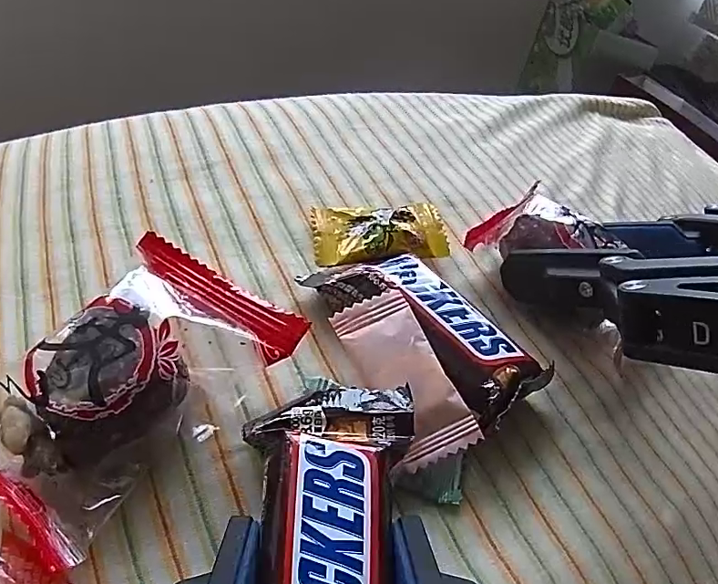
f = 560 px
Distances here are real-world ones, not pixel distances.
Judging from the image, how far is point (86, 315) from point (282, 341)? Approximately 0.049 metres.
Work out how far point (650, 568) is from the camera's viewpoint. Approximately 0.131 metres.
Find the depth of point (532, 149). Approximately 0.304 metres.
Is point (171, 303) set back farther from the camera than point (618, 140)? Nope.
Please determine how far apart point (171, 303) and point (548, 529) are. Approximately 0.114 metres.
Is point (282, 341) more distant from the camera than 0.18 metres? Nope.
